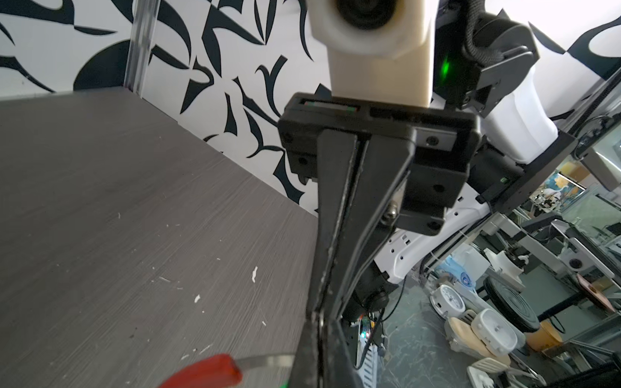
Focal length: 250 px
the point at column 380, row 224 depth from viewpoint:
14.0 cm
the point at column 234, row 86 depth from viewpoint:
71.1 cm
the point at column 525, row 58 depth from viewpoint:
18.7 cm
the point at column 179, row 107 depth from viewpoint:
77.5 cm
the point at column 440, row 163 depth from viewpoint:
12.9 cm
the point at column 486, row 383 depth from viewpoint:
56.0 cm
